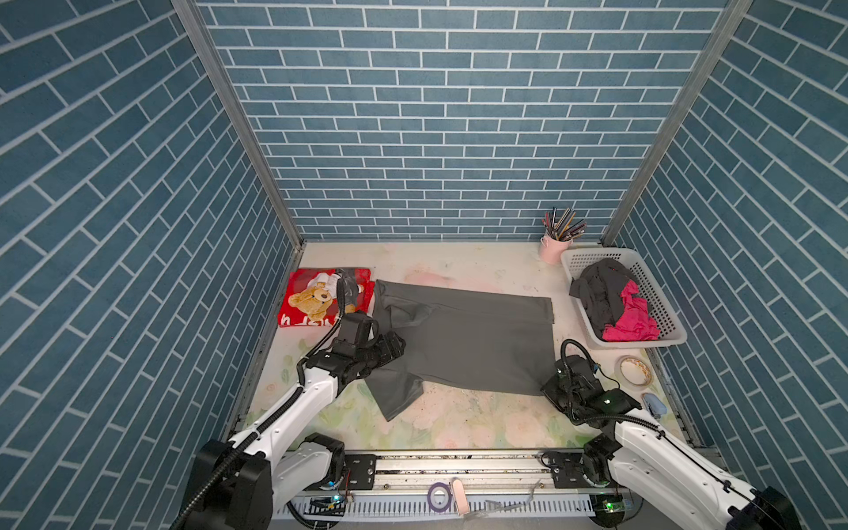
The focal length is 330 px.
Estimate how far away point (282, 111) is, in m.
0.898
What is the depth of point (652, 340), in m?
0.895
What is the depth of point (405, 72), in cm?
82.0
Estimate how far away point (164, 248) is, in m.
0.662
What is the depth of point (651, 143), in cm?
97.4
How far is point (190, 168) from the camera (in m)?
0.737
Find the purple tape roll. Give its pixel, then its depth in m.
(438, 484), 0.742 m
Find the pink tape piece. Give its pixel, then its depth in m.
(461, 500), 0.693 m
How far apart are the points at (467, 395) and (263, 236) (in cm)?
80.3
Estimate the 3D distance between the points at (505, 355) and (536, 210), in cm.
54.1
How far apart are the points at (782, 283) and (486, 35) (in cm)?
81.0
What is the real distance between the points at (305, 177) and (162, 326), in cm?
58.9
